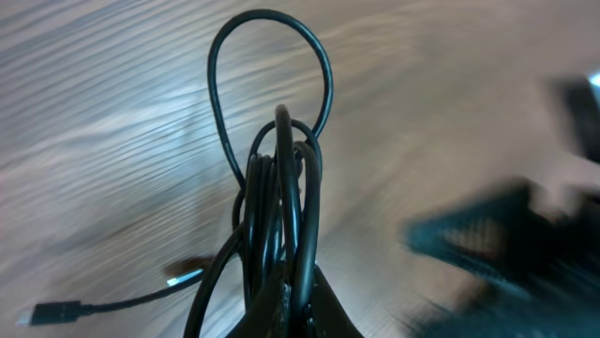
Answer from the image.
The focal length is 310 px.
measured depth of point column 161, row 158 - 25.6 cm
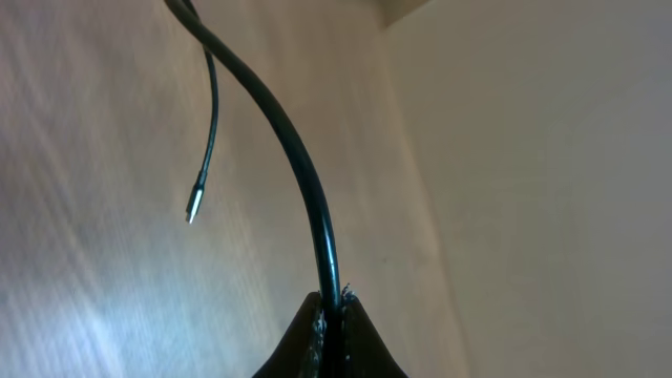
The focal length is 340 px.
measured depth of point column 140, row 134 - 36.8 cm
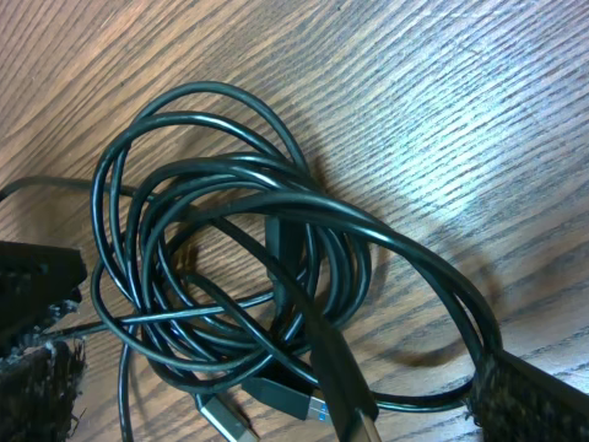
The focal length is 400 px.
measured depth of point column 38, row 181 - 23.3 cm
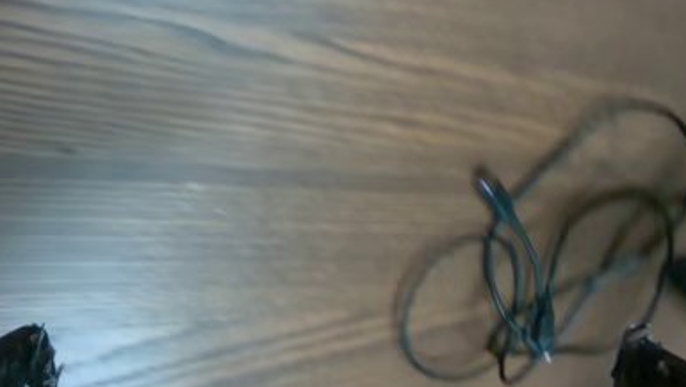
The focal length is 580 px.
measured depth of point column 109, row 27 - 24.9 cm
